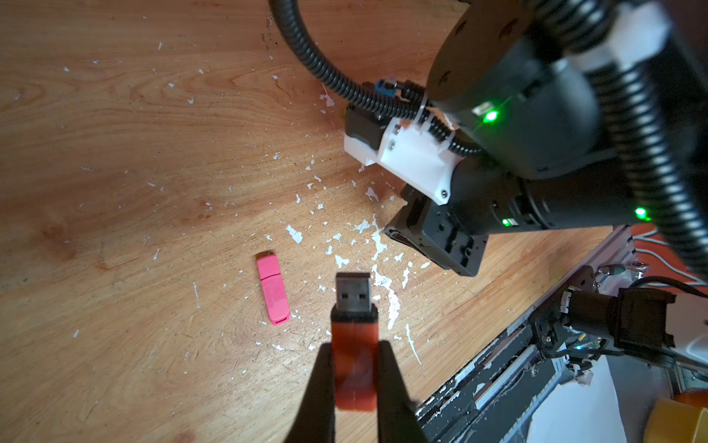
**depth check: the capped pink usb drive located at (273,289) vs the orange usb drive located at (354,330), which is farther**
capped pink usb drive

**Need the closer of the surface at (468,287) and the surface at (133,159) to the camera.**
surface at (133,159)

**Depth reading at the surface at (143,18)? In cm, please. Leave out the unit.**
20.7

**Checking: how far is the surface at (538,397) from my camera right now? In cm, please. Leave out the unit.**
38.3

**Tell me the distance between the camera and the surface at (631,292). In cm, please. Leave out the unit.**
34.7

**Is it the surface at (398,409) or the surface at (96,108) that's farther from the camera?**
surface at (96,108)

